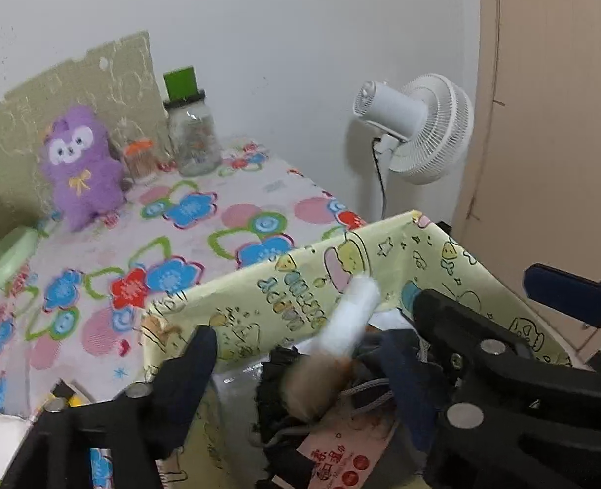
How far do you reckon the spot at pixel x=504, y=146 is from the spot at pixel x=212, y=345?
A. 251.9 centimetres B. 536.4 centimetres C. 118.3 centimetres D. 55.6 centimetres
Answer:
C. 118.3 centimetres
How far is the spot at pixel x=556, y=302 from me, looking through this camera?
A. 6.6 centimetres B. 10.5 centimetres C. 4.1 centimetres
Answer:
B. 10.5 centimetres
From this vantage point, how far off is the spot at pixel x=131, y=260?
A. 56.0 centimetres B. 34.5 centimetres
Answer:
B. 34.5 centimetres
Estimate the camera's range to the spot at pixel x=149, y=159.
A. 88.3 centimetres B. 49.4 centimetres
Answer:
B. 49.4 centimetres
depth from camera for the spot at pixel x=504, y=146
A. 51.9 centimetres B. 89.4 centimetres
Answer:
B. 89.4 centimetres
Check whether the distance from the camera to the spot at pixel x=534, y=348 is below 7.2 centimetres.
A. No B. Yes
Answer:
A. No
